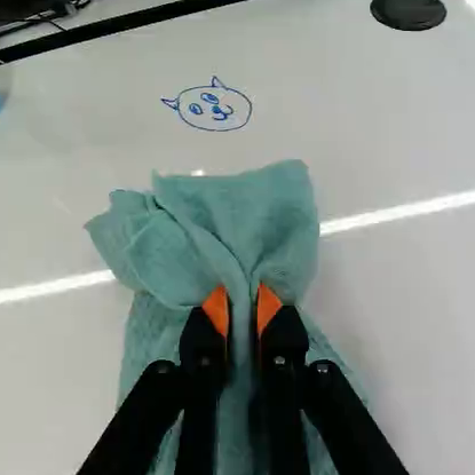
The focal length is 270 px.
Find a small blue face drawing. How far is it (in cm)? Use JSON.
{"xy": [213, 107], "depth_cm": 29.7}
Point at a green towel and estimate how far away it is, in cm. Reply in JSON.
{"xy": [242, 230], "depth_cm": 17.3}
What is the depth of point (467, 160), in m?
0.24
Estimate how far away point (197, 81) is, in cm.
31.5
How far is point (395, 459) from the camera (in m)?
0.09
